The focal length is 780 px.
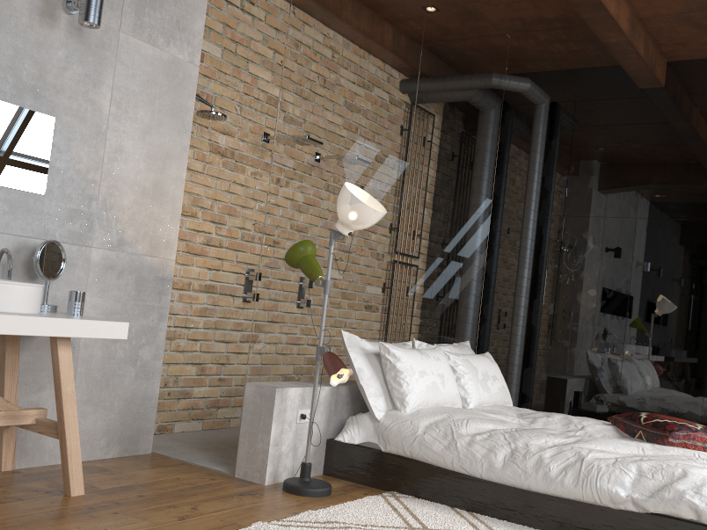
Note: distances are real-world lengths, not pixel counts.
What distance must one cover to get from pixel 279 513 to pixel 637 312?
168 inches

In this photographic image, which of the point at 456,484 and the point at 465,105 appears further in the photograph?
the point at 465,105

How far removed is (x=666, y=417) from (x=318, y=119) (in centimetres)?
261

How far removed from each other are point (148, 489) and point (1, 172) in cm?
160

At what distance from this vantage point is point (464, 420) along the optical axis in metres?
4.18

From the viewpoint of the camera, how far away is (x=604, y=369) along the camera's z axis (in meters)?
6.71

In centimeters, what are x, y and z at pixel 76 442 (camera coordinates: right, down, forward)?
(-120, 77, 337)

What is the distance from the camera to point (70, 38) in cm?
382

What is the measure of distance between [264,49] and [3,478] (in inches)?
134

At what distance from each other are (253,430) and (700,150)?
15.0 ft

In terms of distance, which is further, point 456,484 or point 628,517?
point 456,484

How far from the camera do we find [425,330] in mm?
5675

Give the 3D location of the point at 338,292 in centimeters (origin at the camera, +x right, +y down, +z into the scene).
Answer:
(-9, 17, 473)

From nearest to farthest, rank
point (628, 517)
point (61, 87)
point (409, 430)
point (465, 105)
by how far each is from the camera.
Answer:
point (628, 517), point (61, 87), point (409, 430), point (465, 105)

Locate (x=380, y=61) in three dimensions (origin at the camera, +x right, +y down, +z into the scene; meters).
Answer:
(0.17, -1.29, 4.95)

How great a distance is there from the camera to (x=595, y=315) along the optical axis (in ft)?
22.3

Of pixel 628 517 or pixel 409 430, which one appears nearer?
pixel 628 517

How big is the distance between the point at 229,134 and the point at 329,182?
1.14 metres

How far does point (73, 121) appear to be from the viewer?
3.86 m

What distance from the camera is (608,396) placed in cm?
667

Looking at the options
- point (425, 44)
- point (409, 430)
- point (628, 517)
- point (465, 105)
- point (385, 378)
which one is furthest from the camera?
point (465, 105)

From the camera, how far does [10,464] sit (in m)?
3.65

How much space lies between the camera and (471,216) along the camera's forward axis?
6.19 metres
